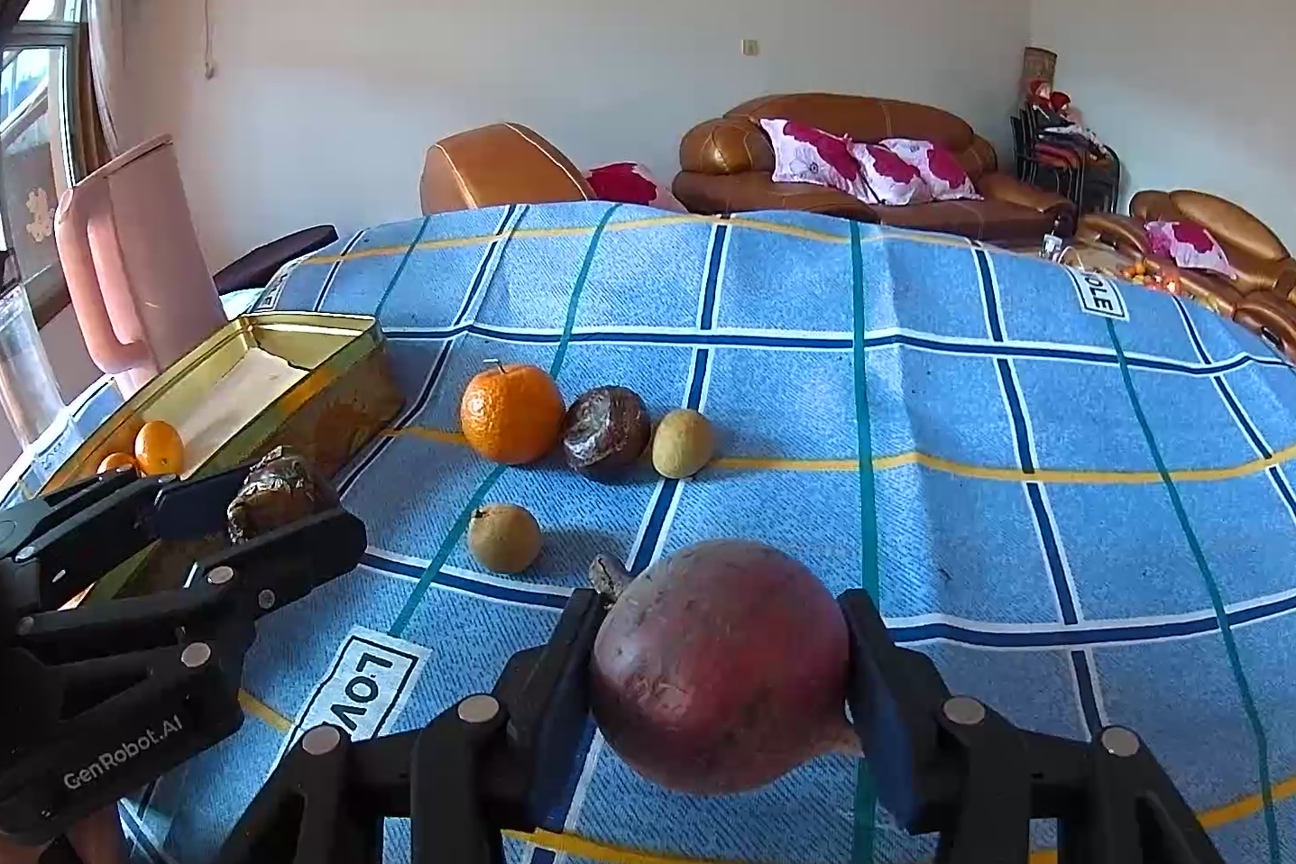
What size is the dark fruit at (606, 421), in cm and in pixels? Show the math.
Real size ≈ 3.6 cm
Endpoints: (606, 387), (606, 476)
Size in the image = 476 - 387 = 89 px
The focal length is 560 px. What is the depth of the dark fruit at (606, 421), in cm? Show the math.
Depth = focal length * real size / size in the image = 560 * 3.6 / 89 = 22.7 cm
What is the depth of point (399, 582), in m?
0.180
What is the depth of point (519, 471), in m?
0.231
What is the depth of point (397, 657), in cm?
15.4
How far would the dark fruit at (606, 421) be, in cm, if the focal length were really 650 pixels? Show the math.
Depth = focal length * real size / size in the image = 650 * 3.6 / 89 = 26.3 cm
